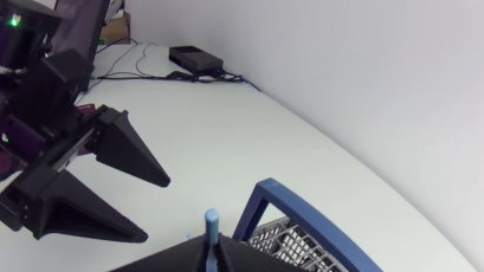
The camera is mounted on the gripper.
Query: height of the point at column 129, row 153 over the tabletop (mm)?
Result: Its height is 196 mm.
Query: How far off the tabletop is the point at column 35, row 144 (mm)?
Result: Its height is 237 mm.
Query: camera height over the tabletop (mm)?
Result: It's 344 mm up.
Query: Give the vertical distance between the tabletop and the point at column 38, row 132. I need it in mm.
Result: It's 244 mm up.
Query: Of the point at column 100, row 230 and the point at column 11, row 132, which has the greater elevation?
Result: It's the point at column 11, row 132.
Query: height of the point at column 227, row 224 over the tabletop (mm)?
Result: It's 0 mm up.
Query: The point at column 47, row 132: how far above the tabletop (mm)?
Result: It's 245 mm up.
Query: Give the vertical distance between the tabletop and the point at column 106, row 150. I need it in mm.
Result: It's 193 mm up.
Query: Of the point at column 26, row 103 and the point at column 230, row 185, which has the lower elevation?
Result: It's the point at column 230, row 185.
